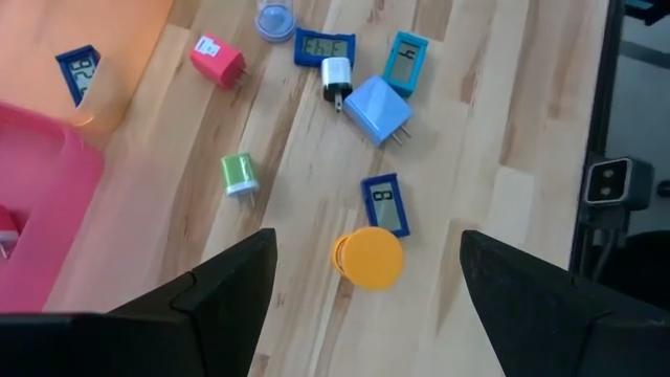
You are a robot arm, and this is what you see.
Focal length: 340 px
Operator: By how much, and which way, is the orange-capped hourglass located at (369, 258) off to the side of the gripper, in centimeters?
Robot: Right 1.1 centimeters
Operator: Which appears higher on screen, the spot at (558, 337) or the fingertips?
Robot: The fingertips
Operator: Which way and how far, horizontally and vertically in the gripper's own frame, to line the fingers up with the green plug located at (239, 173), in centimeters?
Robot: Left 10.0 centimeters, then down 3.4 centimeters
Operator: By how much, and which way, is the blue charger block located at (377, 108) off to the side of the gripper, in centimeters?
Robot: Right 2.8 centimeters
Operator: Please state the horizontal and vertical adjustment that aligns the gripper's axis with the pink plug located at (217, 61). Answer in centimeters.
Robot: Left 12.4 centimeters, then up 6.2 centimeters
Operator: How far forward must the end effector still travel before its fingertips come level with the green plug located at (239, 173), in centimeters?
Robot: 19.7 centimeters
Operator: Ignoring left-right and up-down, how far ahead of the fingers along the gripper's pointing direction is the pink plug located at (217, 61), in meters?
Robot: 0.243 meters
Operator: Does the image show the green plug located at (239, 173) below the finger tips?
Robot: No
